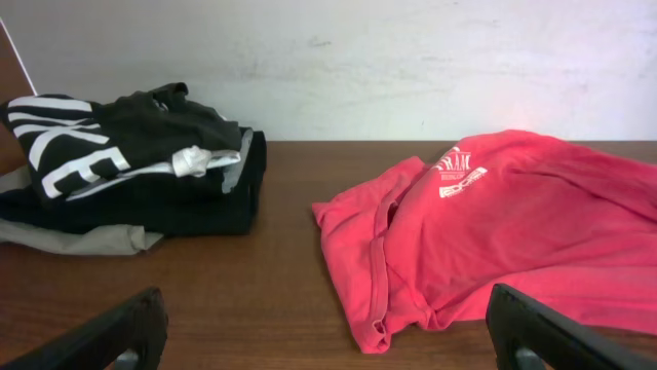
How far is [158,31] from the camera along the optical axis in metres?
0.54

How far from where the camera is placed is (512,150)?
51.6 centimetres

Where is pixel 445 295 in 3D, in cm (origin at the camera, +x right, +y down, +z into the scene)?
(10.4, 9.9, 30.0)

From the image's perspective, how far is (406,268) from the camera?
32.7 centimetres

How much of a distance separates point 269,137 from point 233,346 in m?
0.43

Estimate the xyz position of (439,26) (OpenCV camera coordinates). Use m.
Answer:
(0.174, -0.252, 0.524)

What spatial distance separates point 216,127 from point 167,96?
0.14m

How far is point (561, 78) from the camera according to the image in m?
0.56

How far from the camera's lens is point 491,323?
9.5 centimetres

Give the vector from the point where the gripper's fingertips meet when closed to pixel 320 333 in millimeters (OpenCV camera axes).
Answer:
(-7, 88, 179)

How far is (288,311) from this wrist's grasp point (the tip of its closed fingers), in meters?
0.21

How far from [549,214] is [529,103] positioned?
10.50 inches

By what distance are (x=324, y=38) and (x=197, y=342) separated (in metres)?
0.47

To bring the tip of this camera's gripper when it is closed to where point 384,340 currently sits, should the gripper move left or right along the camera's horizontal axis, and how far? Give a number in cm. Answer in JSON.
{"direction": "right", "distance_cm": 4.4}

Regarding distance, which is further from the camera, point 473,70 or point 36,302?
point 473,70

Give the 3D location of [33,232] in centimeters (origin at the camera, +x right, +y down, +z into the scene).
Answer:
(-32.4, 5.1, 36.0)

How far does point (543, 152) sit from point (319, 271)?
415 mm

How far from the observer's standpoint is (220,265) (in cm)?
34.4

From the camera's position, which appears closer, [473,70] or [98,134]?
[98,134]

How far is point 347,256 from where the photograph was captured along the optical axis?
0.34m

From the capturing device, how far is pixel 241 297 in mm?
307

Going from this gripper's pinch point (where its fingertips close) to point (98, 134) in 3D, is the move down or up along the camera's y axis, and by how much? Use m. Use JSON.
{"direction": "up", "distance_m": 0.095}

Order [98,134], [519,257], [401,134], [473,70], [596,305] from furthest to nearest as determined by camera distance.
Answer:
[401,134] → [473,70] → [98,134] → [519,257] → [596,305]

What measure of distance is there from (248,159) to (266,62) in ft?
0.62

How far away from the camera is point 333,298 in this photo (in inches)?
12.05

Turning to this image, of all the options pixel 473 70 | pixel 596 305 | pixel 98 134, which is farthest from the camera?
pixel 473 70
